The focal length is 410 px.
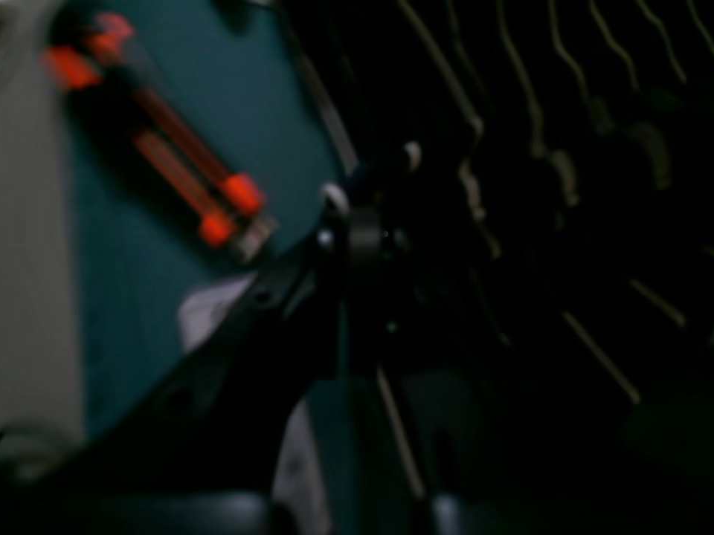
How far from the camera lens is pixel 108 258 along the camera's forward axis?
0.194 metres

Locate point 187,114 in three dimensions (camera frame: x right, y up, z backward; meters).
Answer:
(-0.085, 0.076, -0.203)

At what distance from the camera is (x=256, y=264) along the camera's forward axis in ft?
0.637

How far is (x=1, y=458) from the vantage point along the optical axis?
0.601ft

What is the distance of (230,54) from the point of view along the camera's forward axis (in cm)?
21.3

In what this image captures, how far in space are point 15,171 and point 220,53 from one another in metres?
0.119

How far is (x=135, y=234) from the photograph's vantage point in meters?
0.198

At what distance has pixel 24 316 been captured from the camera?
0.630ft

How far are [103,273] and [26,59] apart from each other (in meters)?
0.125

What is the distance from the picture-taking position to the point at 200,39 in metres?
0.214

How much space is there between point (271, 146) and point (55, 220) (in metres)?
0.112

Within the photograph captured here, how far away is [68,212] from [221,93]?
9.6 cm

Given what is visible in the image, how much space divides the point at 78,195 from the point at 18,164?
37 millimetres

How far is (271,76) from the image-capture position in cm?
21.2

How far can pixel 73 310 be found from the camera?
0.631 ft

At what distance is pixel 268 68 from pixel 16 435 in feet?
0.705

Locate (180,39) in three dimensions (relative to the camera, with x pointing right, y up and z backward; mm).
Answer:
(-93, 121, -214)

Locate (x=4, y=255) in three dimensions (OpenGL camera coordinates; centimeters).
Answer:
(-17.1, 0.6, -19.6)
